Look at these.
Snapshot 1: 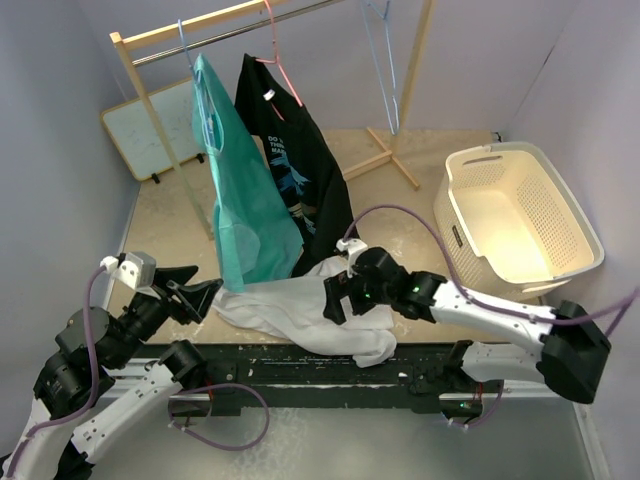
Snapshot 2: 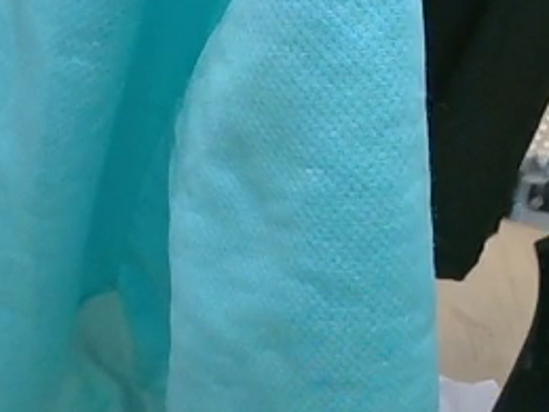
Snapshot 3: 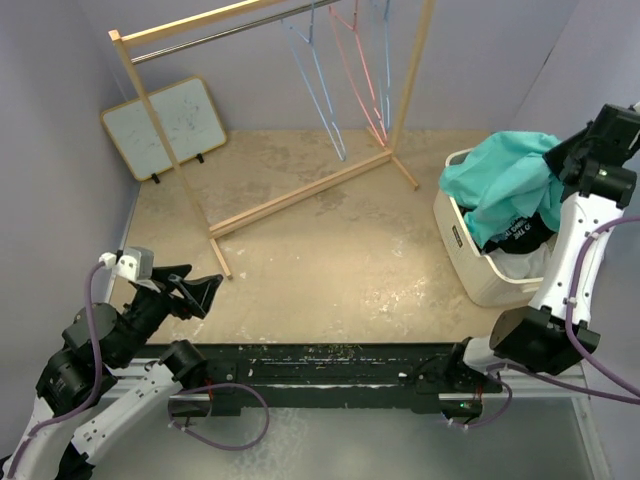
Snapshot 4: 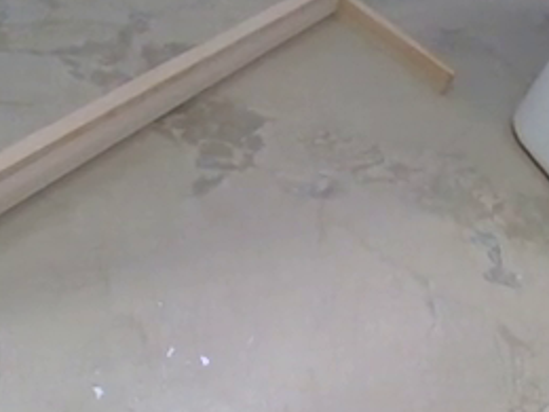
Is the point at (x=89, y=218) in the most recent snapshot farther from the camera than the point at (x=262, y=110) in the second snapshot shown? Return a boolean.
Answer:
True
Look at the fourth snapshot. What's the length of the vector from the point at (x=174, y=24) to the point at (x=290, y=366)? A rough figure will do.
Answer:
Around 34 cm.
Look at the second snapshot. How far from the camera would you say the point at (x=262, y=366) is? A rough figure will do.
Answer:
Around 17 cm.
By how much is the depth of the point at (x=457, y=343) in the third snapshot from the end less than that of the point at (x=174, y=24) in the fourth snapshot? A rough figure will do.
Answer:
13 cm.
